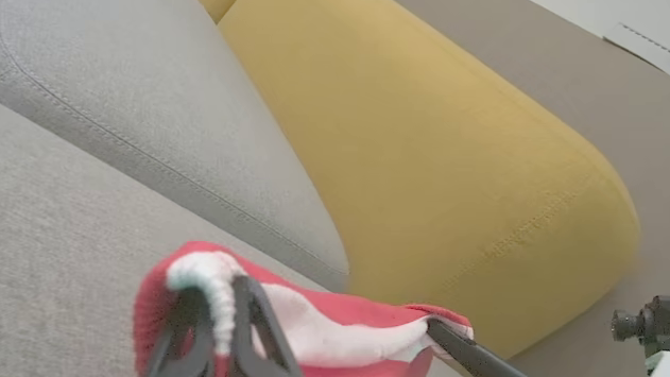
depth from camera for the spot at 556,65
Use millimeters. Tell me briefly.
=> The spot at 556,65 appears at a camera distance of 1209mm.
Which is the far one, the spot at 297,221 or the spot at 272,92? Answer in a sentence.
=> Between the spot at 297,221 and the spot at 272,92, the object deeper in the scene is the spot at 272,92.
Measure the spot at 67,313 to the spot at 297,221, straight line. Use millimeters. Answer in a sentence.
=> The distance of the spot at 67,313 from the spot at 297,221 is about 488mm.
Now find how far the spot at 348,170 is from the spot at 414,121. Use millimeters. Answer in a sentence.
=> Between the spot at 414,121 and the spot at 348,170, the distance is 130mm.
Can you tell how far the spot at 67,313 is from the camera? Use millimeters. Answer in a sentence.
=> The z-distance from the camera to the spot at 67,313 is 172mm.
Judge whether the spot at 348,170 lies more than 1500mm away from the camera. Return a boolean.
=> false
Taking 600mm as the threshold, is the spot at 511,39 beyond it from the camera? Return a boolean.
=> true
